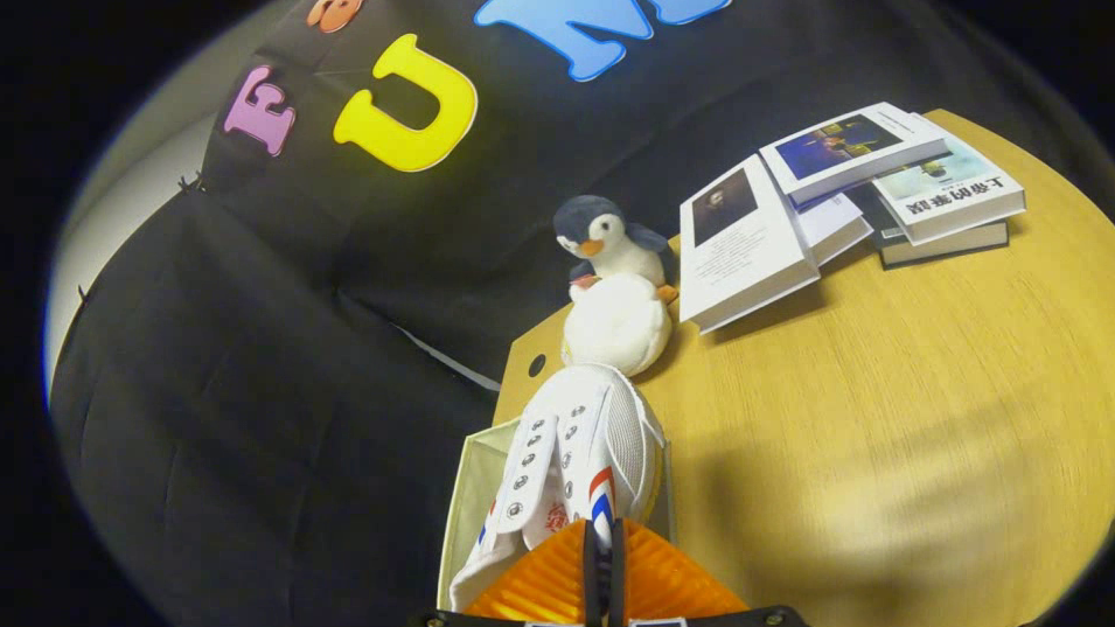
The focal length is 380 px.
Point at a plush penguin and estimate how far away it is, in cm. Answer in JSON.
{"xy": [617, 245], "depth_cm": 51.6}
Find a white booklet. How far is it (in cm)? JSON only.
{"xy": [746, 251], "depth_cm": 38.1}
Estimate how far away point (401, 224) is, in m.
0.744
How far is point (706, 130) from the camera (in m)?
0.527
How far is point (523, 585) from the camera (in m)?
0.096
